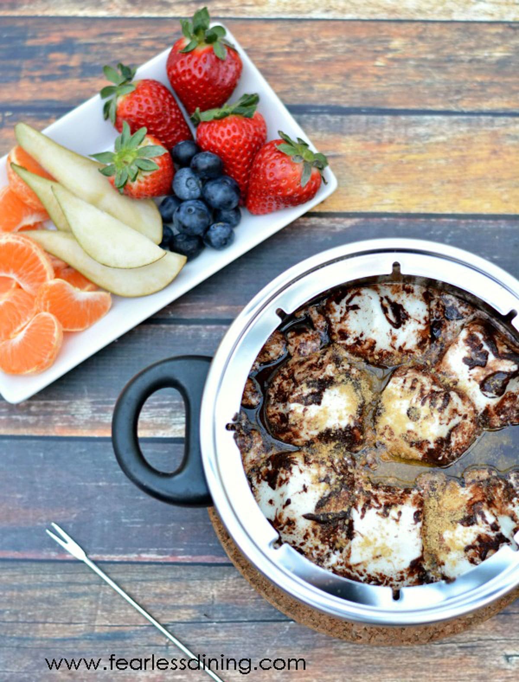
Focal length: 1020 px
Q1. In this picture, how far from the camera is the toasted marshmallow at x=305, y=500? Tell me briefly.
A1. The toasted marshmallow at x=305, y=500 sits about 18.1 inches away.

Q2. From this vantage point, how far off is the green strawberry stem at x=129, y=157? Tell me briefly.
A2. Approximately 20.6 inches.

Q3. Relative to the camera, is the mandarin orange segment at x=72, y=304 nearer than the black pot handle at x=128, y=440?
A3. no

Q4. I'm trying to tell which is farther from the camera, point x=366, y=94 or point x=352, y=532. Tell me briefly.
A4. Point x=366, y=94, by depth.

